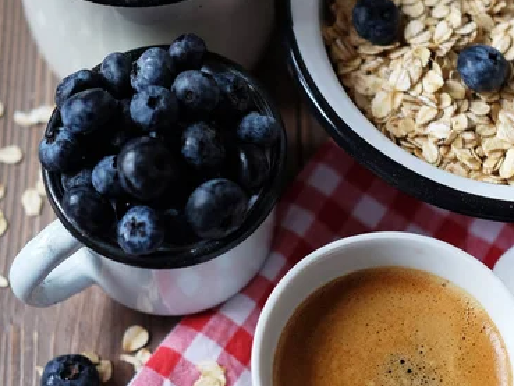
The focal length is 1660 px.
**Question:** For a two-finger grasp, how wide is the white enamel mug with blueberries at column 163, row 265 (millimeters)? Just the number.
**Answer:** 68

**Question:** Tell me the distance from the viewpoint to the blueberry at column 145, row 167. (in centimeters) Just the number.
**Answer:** 44

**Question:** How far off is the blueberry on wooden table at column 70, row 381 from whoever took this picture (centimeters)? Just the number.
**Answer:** 50

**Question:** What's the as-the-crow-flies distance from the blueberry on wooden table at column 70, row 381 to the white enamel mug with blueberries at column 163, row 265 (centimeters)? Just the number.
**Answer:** 6

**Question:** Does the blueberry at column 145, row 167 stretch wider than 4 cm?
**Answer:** Nope

